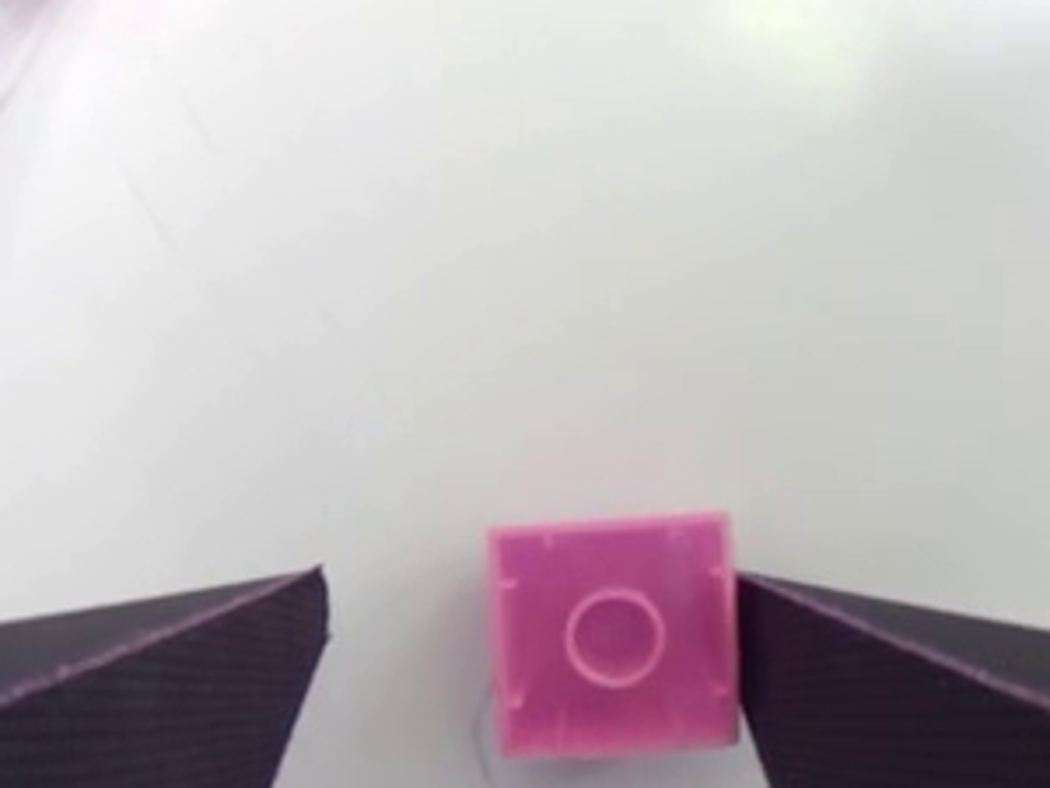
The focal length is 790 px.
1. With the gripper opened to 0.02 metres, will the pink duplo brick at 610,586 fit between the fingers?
Nope.
